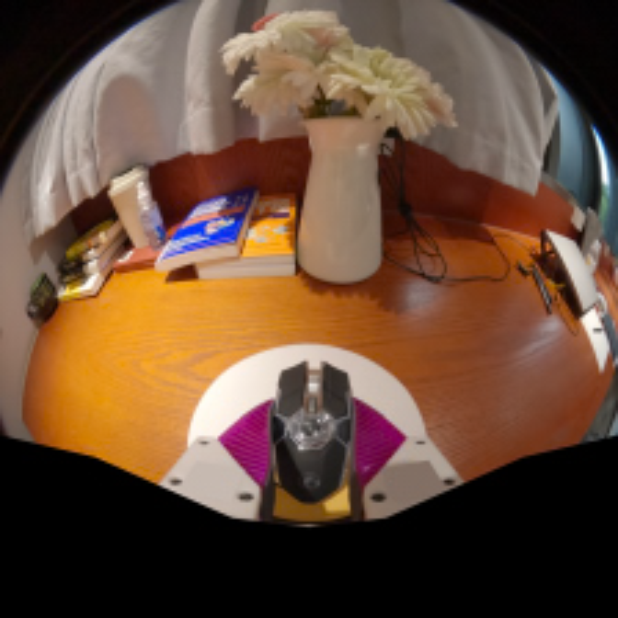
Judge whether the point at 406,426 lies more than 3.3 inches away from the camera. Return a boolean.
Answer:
True
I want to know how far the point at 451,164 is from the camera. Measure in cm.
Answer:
39.0 centimetres.
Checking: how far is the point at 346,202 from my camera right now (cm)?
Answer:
26.4 centimetres.
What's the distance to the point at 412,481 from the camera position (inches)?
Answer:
2.6 inches.
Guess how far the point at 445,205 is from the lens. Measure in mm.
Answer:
466 millimetres.
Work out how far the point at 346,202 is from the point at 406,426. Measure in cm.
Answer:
25.3 centimetres.
